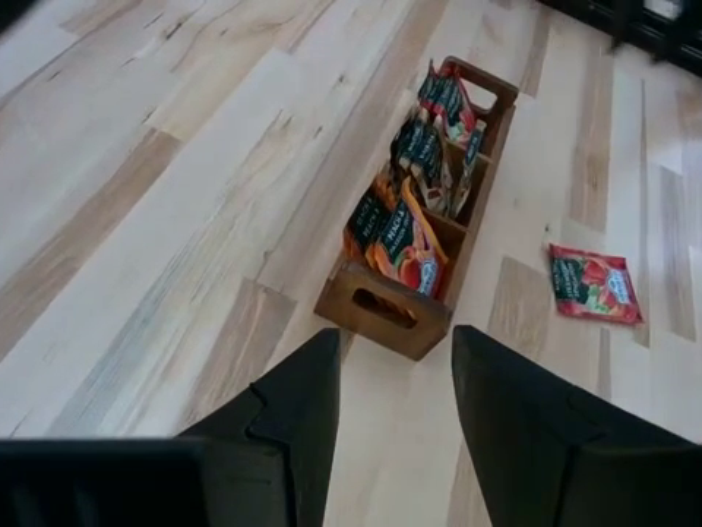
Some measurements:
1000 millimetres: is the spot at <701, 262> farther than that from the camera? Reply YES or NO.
NO
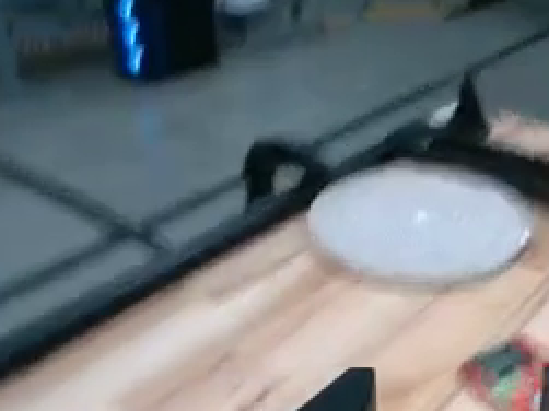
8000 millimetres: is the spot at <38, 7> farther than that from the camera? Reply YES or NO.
NO
